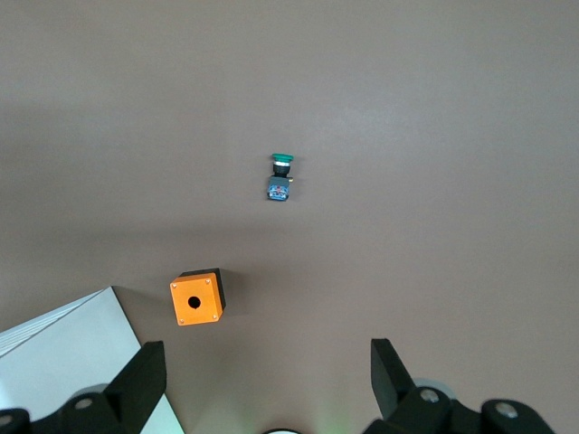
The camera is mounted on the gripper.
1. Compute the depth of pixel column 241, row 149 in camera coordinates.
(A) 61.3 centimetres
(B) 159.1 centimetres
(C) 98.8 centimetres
A
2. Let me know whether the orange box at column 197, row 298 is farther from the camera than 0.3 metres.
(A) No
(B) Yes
B
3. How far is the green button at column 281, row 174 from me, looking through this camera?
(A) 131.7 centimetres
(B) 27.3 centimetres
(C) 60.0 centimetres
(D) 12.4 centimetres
C
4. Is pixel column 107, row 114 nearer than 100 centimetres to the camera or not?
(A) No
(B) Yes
B
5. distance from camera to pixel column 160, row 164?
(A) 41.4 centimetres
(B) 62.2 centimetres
B
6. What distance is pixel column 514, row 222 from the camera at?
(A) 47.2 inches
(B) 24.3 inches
B
